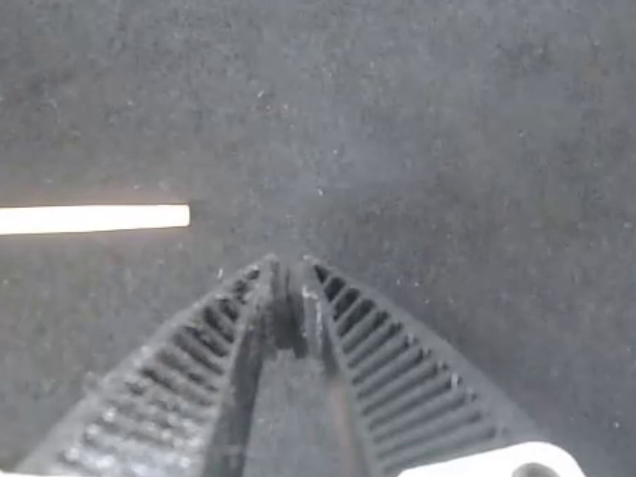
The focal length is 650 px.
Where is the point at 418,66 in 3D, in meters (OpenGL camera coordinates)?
(0.024, 0.041, -0.150)

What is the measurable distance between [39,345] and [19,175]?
0.039 meters

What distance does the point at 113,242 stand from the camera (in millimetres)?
153

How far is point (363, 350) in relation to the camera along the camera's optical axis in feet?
0.343

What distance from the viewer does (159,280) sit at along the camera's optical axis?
0.152 meters

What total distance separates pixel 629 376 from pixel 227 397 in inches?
3.81

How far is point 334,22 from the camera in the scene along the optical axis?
0.152 metres

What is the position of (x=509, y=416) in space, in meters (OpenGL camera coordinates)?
(0.026, -0.024, -0.089)

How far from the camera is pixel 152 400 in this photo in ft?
0.306

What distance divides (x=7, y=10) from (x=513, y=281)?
0.136m

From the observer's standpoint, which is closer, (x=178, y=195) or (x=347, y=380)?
(x=347, y=380)

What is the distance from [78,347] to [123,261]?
21 millimetres

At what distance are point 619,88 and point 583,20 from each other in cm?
1.8

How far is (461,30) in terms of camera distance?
15.0 centimetres

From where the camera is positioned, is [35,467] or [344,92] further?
[344,92]

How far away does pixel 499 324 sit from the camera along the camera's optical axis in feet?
0.483

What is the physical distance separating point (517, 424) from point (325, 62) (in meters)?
0.095

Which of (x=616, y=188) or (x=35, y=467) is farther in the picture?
(x=616, y=188)

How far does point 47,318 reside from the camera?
6.01 inches

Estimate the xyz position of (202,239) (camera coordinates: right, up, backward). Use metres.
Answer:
(-0.027, 0.000, -0.151)

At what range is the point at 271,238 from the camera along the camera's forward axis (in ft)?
0.494
